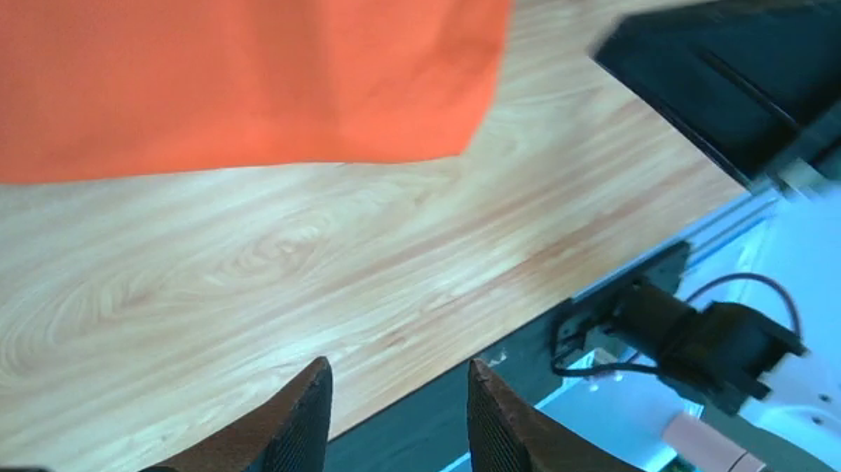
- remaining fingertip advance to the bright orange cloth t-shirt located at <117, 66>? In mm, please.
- 102 mm.
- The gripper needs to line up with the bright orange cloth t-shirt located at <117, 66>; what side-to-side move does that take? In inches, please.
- Left by 3.9 in.
